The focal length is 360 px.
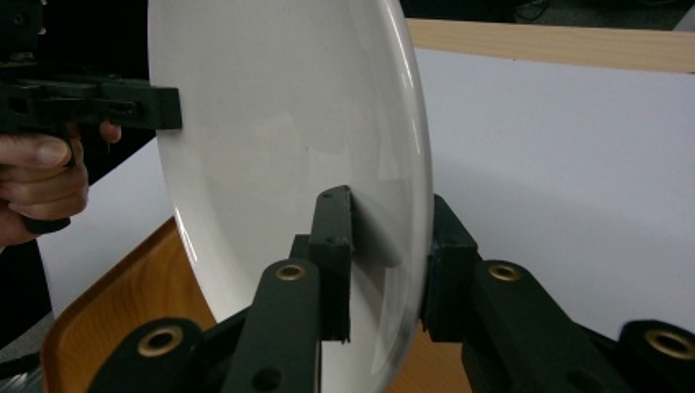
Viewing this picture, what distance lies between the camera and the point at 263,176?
0.554 feet

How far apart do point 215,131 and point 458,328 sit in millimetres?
161

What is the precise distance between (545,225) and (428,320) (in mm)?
197

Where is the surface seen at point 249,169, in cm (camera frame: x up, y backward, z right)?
(1.3, -17.5, -4.8)

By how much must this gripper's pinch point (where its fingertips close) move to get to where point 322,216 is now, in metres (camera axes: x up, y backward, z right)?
(0.002, 0.027, -0.015)

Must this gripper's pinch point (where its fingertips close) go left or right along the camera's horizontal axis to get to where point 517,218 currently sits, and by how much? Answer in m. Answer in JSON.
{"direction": "right", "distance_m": 0.110}

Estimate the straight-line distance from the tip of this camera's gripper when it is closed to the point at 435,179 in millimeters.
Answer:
200

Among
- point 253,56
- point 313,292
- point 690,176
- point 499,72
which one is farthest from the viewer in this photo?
point 499,72

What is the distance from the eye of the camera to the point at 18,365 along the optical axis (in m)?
1.340

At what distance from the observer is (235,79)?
16.8 cm

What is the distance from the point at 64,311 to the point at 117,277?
0.169ft

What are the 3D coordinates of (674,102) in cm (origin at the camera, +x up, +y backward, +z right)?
(7.1, -26.6, 24.6)

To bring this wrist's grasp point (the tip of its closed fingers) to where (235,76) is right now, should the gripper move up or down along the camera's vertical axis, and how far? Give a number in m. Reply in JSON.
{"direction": "up", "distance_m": 0.063}

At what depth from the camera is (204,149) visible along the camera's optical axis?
0.656 feet

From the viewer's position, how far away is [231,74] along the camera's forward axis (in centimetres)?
16.9

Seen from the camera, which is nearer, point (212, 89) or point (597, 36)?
point (212, 89)

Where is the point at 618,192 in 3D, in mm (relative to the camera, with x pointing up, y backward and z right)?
(2, -234, 180)

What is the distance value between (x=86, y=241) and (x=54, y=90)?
1.031 feet

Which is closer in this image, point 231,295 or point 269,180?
point 269,180

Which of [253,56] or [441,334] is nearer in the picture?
[441,334]

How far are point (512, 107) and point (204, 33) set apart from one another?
0.876 feet

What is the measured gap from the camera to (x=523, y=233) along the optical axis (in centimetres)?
23.8

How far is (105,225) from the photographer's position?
441 millimetres

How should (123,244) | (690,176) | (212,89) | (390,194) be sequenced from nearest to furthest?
(390,194) → (212,89) → (690,176) → (123,244)

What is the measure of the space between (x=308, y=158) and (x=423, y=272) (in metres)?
0.070

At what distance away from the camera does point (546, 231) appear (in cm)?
23.4

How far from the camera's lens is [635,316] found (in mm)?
186
